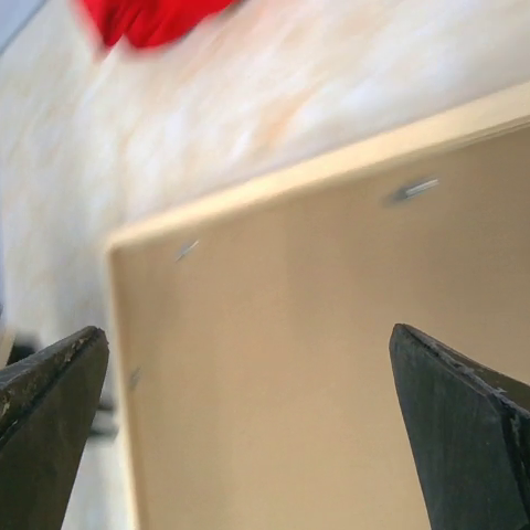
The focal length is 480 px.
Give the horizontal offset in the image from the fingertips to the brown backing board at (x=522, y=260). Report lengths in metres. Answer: 0.126 metres to the right or so.
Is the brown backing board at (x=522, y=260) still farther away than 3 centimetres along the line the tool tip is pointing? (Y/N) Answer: Y.
